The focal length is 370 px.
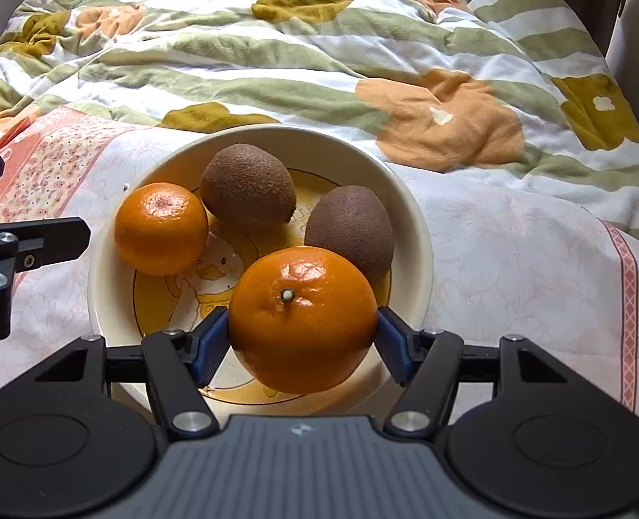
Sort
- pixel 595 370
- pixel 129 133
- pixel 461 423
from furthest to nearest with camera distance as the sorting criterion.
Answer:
pixel 129 133 > pixel 595 370 > pixel 461 423

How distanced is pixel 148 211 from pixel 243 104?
45.4cm

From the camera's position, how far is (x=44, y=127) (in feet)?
1.102

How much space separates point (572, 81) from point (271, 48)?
643mm

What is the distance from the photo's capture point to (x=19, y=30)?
0.733 metres

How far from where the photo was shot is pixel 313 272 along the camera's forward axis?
0.416 ft

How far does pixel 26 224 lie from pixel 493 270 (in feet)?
0.831

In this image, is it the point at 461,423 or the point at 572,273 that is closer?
the point at 461,423

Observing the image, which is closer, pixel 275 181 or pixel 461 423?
pixel 461 423

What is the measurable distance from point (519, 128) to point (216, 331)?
577mm

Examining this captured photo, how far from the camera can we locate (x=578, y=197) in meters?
0.439

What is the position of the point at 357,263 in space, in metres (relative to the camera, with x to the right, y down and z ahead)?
(0.020, 0.002, 0.193)

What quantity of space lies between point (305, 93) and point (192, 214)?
1.418 ft

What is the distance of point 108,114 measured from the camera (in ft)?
2.074

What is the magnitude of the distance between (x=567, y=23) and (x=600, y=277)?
0.782 meters

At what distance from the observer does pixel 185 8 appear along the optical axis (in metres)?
0.763

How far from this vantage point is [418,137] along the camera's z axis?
514mm

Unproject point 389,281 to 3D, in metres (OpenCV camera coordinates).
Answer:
(0.041, 0.013, 0.213)

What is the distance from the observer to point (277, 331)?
118 mm

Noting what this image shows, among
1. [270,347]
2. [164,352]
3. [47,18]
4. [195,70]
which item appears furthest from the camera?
[47,18]

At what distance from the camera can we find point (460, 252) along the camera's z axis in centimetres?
23.3

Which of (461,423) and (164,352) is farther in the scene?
(164,352)

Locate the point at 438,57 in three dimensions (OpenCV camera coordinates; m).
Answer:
(0.225, -0.365, 0.587)
